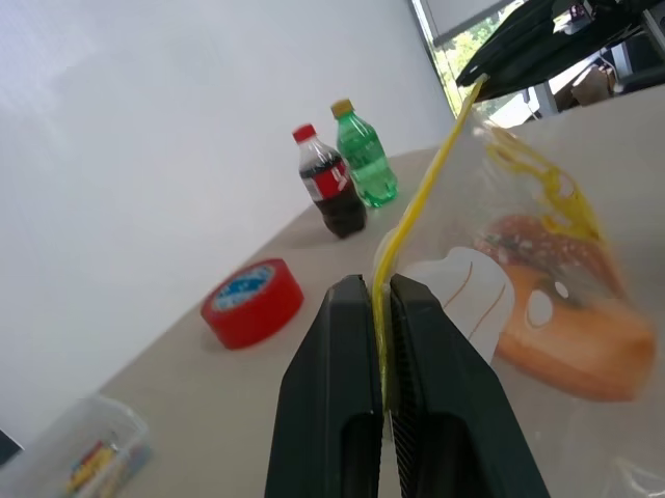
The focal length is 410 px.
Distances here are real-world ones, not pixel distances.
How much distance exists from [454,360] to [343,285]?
28 millimetres

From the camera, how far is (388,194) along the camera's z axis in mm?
604

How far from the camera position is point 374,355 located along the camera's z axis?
0.067 m

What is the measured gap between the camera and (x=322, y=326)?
0.243ft

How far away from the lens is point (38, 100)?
0.612 m

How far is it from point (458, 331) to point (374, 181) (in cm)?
52.8

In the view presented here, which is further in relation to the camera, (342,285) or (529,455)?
(342,285)

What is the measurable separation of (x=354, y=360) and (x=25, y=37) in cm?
77.5

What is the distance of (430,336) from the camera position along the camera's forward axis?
0.229 feet

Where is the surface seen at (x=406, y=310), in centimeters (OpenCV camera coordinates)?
(1.4, 1.1, 7.6)

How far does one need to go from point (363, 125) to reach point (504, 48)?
395 mm

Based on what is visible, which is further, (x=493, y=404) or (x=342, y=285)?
(x=342, y=285)

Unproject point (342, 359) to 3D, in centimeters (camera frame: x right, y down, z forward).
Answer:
(0.2, 1.8, 6.6)

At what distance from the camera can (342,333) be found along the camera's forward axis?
0.232 feet

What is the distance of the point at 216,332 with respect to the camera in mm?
447

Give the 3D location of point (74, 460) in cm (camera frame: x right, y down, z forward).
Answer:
(-24.3, 20.0, 38.2)

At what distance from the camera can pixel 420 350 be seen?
66mm

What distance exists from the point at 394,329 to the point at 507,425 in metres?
0.025

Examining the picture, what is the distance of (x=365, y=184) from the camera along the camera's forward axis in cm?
58.8

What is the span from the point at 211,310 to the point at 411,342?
40.9 cm
